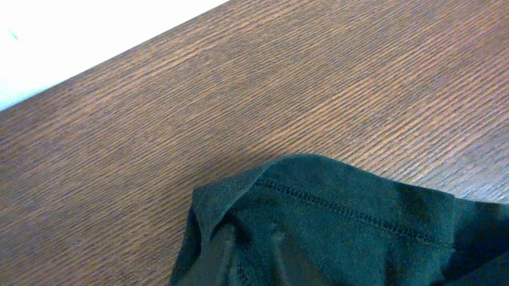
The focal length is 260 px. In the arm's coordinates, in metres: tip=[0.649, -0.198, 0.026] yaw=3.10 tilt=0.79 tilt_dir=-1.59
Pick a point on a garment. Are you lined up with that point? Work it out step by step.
Garment: at (305, 222)
Going straight down, the gripper lands at: (254, 234)
Error right in the image ≈ 0.023 m
Error up in the image ≈ 0.006 m
Image right, in the arm's axes = (cos(yaw), sin(yaw)) = (cos(3.10), sin(3.10)) = (-0.999, 0.042)
Image up, in the arm's axes = (-sin(yaw), cos(yaw)) = (-0.042, -0.999)
Move = error right × image right + error up × image up = 0.023 × (-0.999, 0.042) + 0.006 × (-0.042, -0.999) = (-0.023, -0.005) m
Target = tip + move = (0.649, -0.198) + (-0.023, -0.005) = (0.626, -0.203) m
Length of the move = √((-0.023)² + (-0.005)²) = 0.024 m
Lined up (within 0.02 m)? 0.024 ≥ 0.02, so no
